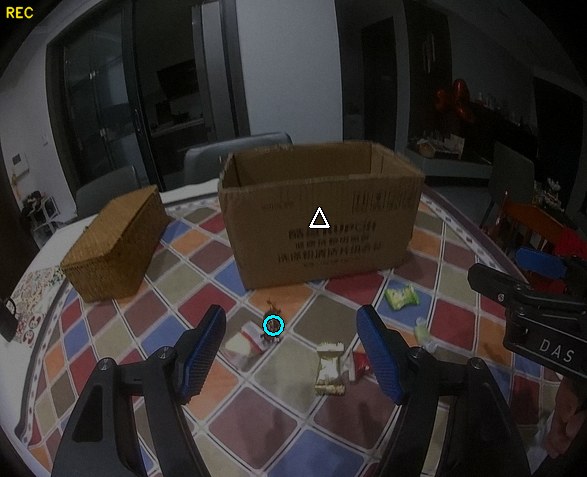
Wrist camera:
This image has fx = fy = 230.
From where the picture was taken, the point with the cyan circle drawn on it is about 24.5 centimeters away.
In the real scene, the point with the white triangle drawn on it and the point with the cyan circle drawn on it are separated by 13.0 centimeters, point to point.
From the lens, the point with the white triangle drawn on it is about 23.5 centimeters away.
